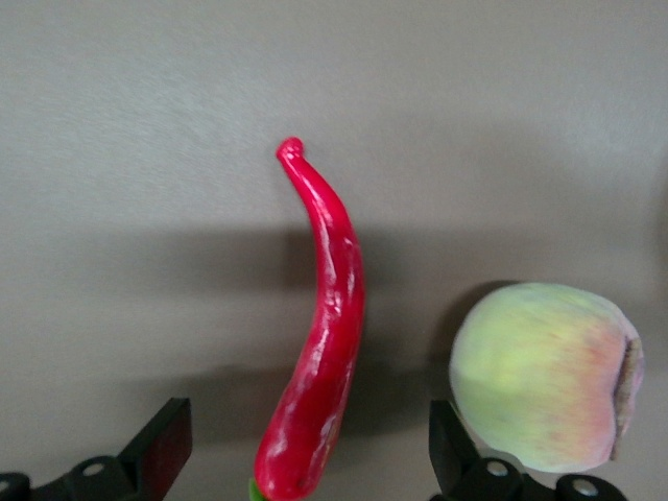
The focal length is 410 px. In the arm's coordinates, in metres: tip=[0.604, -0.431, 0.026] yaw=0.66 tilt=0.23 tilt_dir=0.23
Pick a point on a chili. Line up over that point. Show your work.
Chili: at (300, 437)
Spot straight below the gripper: (311, 406)
Error right in the picture ≈ -0.006 m
Error up in the picture ≈ -0.012 m
Picture right, in the arm's axes = (cos(yaw), sin(yaw)) = (cos(0.66), sin(0.66)) = (0.790, 0.613)
Picture up, in the arm's axes = (-sin(yaw), cos(yaw)) = (-0.613, 0.790)
Move = error right · picture right + error up · picture up = -0.006 · (0.790, 0.613) + (-0.012) · (-0.613, 0.790) = (0.003, -0.013) m
New position = tip + move = (0.604, -0.431) + (0.003, -0.013) = (0.607, -0.444) m
Distance to move = √(0.003² + (-0.013)²) = 0.013 m
Lined up to begin with (within 0.02 m)? 0.013 < 0.02, so yes
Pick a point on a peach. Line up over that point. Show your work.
Peach: at (546, 362)
Spot straight below the gripper: (311, 406)
Error right in the picture ≈ 0.086 m
Error up in the picture ≈ 0.022 m
Picture right, in the arm's axes = (cos(yaw), sin(yaw)) = (cos(0.66), sin(0.66)) = (0.790, 0.613)
Picture up, in the arm's axes = (-sin(yaw), cos(yaw)) = (-0.613, 0.790)
Move = error right · picture right + error up · picture up = 0.086 · (0.790, 0.613) + 0.022 · (-0.613, 0.790) = (0.054, 0.070) m
New position = tip + move = (0.604, -0.431) + (0.054, 0.070) = (0.658, -0.361) m
Distance to move = √(0.054² + 0.070²) = 0.088 m
Lined up to begin with (within 0.02 m)? 0.088 ≥ 0.02, so no
